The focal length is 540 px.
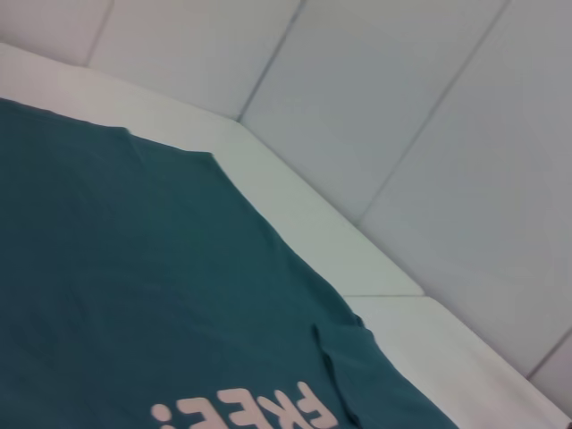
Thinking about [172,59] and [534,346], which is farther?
[172,59]

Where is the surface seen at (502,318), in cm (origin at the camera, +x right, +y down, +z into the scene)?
(34.9, 15.9, 86.3)

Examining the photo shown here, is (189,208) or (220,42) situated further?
(220,42)

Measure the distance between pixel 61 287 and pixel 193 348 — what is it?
0.11 meters

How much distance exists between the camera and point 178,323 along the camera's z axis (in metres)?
0.46

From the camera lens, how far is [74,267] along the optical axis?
0.44 metres

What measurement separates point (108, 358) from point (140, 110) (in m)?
0.60

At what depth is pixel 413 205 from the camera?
96.8 cm

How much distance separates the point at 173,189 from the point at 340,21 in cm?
58.7

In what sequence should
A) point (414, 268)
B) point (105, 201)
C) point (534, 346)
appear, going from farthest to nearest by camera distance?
point (414, 268), point (534, 346), point (105, 201)

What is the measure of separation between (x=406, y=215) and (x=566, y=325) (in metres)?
0.30

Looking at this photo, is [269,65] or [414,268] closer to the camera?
[414,268]

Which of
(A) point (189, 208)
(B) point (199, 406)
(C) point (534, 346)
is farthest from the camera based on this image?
(C) point (534, 346)

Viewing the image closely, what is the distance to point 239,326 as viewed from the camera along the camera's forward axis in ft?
1.65

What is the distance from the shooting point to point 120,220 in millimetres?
550

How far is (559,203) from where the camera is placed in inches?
32.47

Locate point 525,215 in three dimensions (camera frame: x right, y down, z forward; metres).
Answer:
(0.380, -0.003, 0.853)

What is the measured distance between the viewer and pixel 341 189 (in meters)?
1.06

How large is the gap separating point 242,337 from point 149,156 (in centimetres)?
34.4

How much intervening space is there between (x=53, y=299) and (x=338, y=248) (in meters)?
0.53

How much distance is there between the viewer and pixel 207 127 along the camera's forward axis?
1044 millimetres

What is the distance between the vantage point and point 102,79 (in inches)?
36.59

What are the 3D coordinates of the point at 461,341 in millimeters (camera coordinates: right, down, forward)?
(267, 183, 808)
